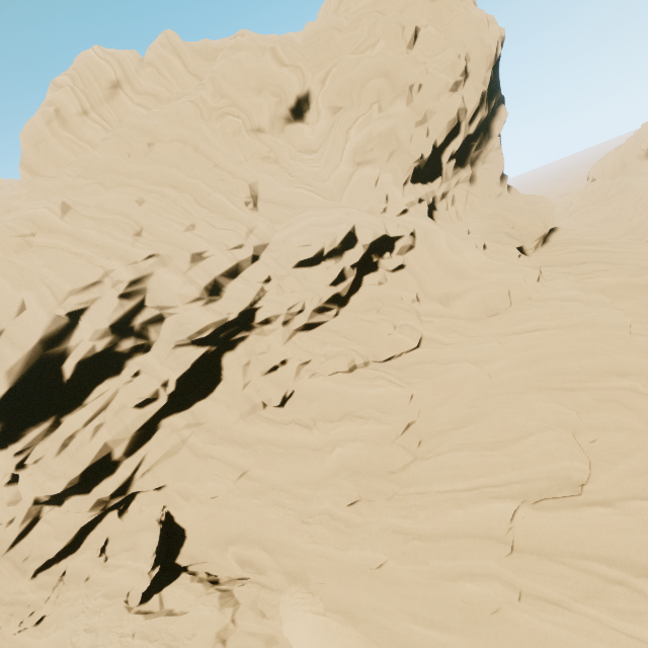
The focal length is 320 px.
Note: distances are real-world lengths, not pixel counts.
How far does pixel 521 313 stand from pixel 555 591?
11791 mm

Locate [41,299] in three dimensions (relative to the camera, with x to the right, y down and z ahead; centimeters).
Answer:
(-1176, -103, 1346)

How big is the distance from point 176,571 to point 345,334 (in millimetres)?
14413

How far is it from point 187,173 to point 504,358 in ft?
66.9

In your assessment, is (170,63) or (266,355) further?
(170,63)

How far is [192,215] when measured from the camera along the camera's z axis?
59.2 ft

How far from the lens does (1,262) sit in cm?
1375

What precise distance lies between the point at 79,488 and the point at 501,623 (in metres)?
18.5

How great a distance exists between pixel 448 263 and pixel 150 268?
15845 mm

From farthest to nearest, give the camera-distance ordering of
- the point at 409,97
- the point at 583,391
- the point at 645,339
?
the point at 409,97 > the point at 645,339 > the point at 583,391

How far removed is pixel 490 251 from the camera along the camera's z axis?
19547mm

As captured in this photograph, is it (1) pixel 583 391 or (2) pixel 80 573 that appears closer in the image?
(1) pixel 583 391

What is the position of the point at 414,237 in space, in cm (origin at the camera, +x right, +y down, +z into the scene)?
(527, -503, 1883)

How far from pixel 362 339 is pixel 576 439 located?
10.1 meters

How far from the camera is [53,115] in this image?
21094mm

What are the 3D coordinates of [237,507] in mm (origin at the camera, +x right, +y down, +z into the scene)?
(-4102, 8707, 15352)

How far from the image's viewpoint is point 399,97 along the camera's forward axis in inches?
731

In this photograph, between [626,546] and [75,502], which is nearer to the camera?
[626,546]

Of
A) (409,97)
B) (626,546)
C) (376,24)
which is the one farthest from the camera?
(376,24)

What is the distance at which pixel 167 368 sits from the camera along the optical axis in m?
15.7

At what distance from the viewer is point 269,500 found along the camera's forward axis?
1527 centimetres

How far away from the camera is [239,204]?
757 inches

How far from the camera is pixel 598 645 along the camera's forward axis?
33.3ft
